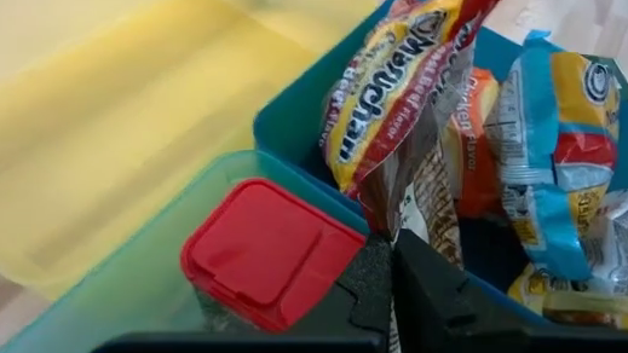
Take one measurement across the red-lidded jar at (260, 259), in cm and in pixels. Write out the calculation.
Physical size ≈ 4.7 cm
Opposite edges: (224, 306), (307, 201)
Size in the image = √((307 - 224)² + (306 - 201)²) = 134 px
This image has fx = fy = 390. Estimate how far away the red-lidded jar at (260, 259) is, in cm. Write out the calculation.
Distance = focal length × physical size / size in the image = 390 × 4.7 / 134 = 13.7 cm
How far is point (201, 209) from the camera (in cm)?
16.7
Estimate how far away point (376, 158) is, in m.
0.177
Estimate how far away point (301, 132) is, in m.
0.237
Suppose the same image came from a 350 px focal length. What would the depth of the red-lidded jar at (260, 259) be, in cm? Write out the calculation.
Distance = focal length × physical size / size in the image = 350 × 4.7 / 134 = 12.3 cm
